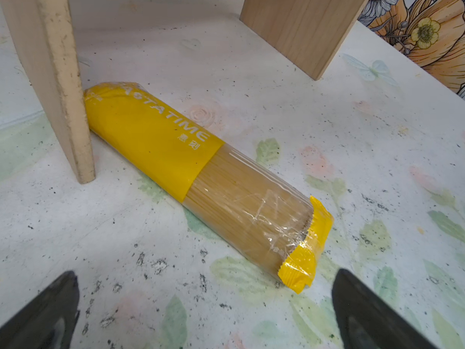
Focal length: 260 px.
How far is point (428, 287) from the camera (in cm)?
24.6
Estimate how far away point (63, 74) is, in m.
0.15
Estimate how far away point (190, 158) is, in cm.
23.7
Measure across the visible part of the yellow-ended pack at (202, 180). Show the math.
Actual size ≈ 7.0 cm
Edges: (185, 206), (227, 144)
Size in pixels = √((227 - 185)² + (206 - 144)²) = 75 px
